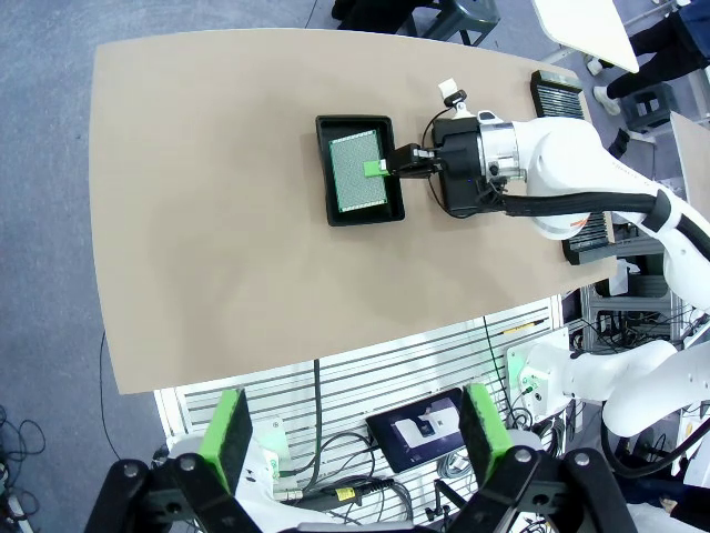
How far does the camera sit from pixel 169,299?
Approx. 22.4 in.
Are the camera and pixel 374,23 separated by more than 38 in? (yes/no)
Yes.
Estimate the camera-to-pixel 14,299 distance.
Approx. 43.4 in.
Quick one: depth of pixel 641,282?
Approx. 73.2 in.
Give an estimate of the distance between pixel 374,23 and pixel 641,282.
Approx. 76.2 in.
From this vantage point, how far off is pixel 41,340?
Approx. 45.0 in.
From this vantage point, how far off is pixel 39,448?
Approx. 43.8 in.
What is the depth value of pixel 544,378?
Approx. 35.9 in.
